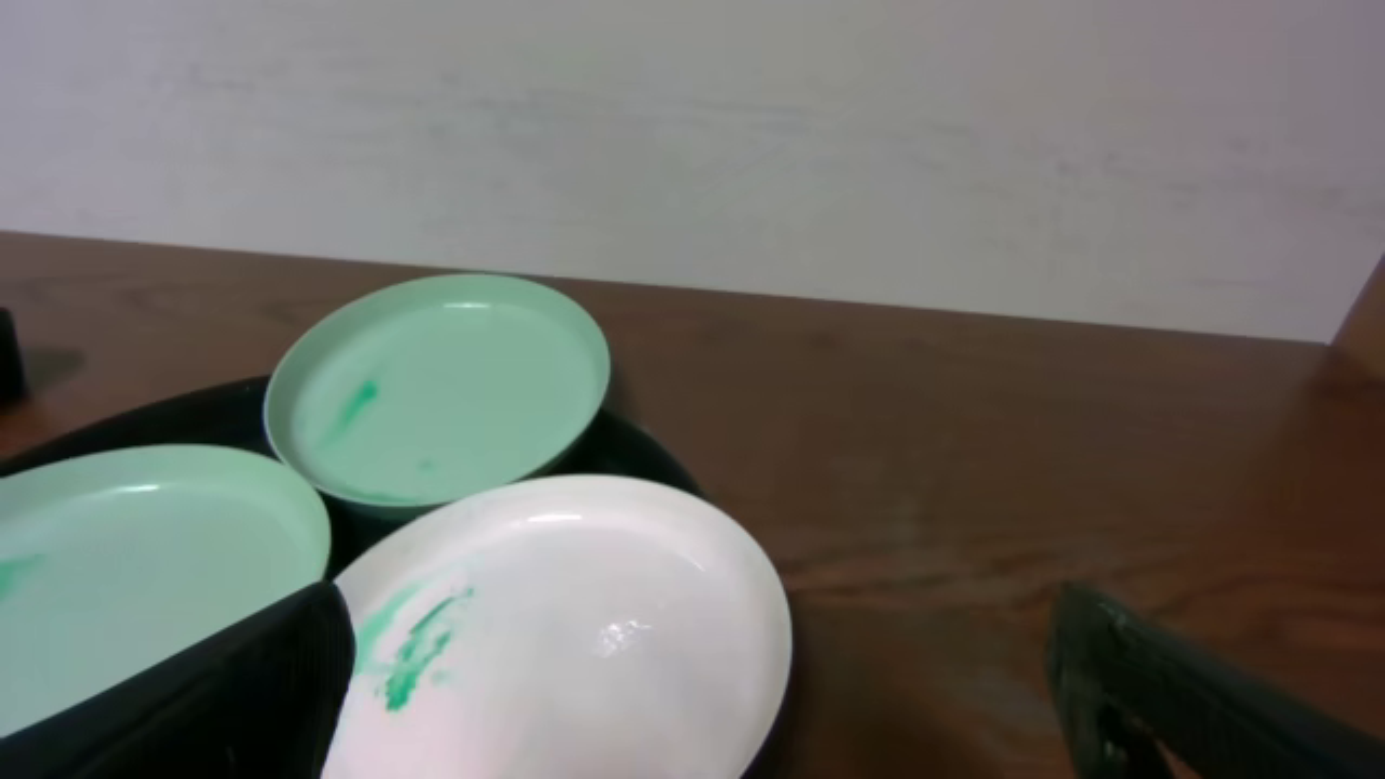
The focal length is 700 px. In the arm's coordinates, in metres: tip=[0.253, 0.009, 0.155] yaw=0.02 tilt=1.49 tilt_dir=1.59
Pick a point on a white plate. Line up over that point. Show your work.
White plate: at (574, 617)
Where the gripper would land: below the image
Error right in the image ~ -0.040 m
Error up in the image ~ 0.138 m
Image right, in the arm's axes = (cos(yaw), sin(yaw)) = (cos(0.02), sin(0.02)) = (1.000, 0.020)
Image up, in the arm's axes = (-sin(yaw), cos(yaw)) = (-0.020, 1.000)
Move = error right * image right + error up * image up = -0.040 * (1.000, 0.020) + 0.138 * (-0.020, 1.000) = (-0.043, 0.137) m
New position = tip + move = (0.253, 0.009) + (-0.043, 0.137) = (0.210, 0.146) m
Distance to move = sqrt((-0.043)**2 + 0.137**2) = 0.144 m
Lined up before moving (within 0.02 m)? 0.144 >= 0.02, so no
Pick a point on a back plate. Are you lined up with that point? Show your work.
Back plate: at (442, 390)
Where the gripper would land: below the image
Error right in the image ~ -0.136 m
Error up in the image ~ 0.284 m
Image right, in the arm's axes = (cos(yaw), sin(yaw)) = (cos(0.02), sin(0.02)) = (1.000, 0.020)
Image up, in the arm's axes = (-sin(yaw), cos(yaw)) = (-0.020, 1.000)
Move = error right * image right + error up * image up = -0.136 * (1.000, 0.020) + 0.284 * (-0.020, 1.000) = (-0.142, 0.281) m
New position = tip + move = (0.253, 0.009) + (-0.142, 0.281) = (0.111, 0.290) m
Distance to move = sqrt((-0.142)**2 + 0.281**2) = 0.315 m
Lined up (within 0.02 m)? 0.315 >= 0.02, so no
